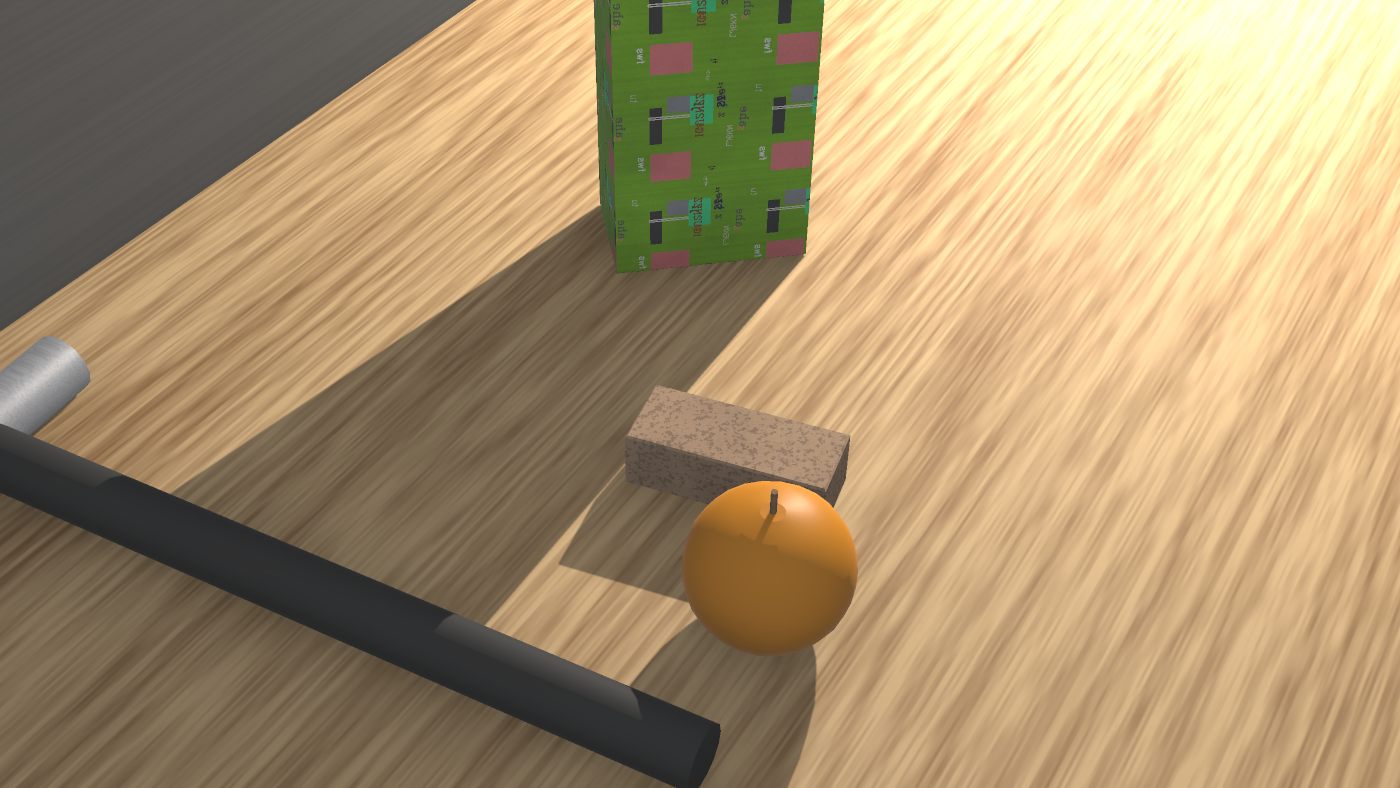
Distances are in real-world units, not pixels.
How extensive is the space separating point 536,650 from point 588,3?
1.597 feet

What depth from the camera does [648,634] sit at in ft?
1.986

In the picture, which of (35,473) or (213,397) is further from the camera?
(213,397)

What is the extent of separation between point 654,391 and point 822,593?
0.134 metres

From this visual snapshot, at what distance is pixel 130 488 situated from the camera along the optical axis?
0.620 m

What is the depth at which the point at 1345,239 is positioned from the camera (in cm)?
78.9

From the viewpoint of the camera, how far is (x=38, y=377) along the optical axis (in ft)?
2.189

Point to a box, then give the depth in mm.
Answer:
(728, 449), 640 mm

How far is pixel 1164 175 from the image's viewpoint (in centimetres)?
82.6

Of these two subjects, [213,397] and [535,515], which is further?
[213,397]

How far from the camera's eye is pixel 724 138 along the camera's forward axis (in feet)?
2.364

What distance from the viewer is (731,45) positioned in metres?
0.690

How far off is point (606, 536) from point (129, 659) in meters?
0.180

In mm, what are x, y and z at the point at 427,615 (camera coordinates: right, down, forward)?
(-96, 78, 578)

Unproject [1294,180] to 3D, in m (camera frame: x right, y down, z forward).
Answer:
(0.298, -0.107, 0.825)

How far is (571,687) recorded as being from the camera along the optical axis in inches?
21.87

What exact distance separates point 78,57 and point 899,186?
1.258 ft
